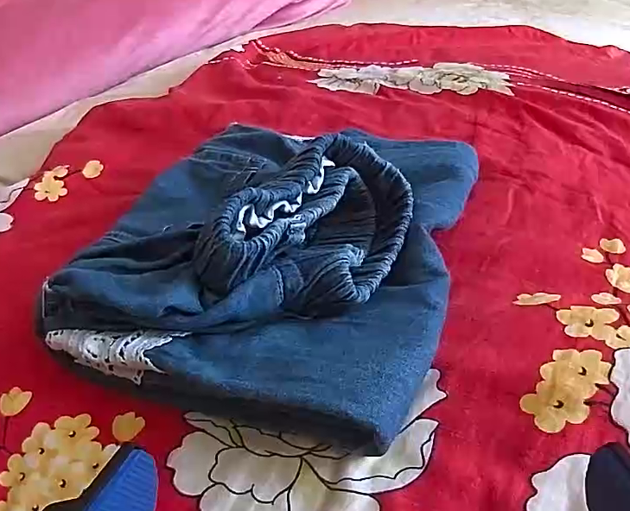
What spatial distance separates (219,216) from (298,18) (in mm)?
830

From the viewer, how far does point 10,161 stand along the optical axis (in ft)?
1.794

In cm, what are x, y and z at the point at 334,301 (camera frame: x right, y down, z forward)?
(0.8, 2.0, 22.9)

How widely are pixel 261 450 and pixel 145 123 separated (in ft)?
1.178

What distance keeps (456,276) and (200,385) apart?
0.139 metres

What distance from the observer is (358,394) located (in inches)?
7.16

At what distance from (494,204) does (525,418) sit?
16.0 centimetres

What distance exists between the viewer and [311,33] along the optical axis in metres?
0.722

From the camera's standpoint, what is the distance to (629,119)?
0.391m

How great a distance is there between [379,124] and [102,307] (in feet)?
0.901

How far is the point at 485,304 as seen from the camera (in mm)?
243

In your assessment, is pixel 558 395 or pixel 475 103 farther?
pixel 475 103

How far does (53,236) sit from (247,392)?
0.249 m

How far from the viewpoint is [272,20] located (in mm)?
895

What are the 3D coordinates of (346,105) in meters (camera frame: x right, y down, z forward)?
(0.025, -0.128, 0.441)

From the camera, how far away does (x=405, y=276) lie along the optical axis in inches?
9.65

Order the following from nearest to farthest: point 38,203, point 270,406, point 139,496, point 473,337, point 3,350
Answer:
point 139,496
point 270,406
point 473,337
point 3,350
point 38,203

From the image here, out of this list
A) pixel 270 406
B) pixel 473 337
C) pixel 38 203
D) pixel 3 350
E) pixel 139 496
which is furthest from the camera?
pixel 38 203

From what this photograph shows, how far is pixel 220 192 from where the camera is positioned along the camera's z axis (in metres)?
0.303

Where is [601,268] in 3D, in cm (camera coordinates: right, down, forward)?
(15.3, 0.5, 25.6)

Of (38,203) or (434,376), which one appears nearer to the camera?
(434,376)

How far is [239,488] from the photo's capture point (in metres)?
0.189

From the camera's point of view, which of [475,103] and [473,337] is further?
[475,103]
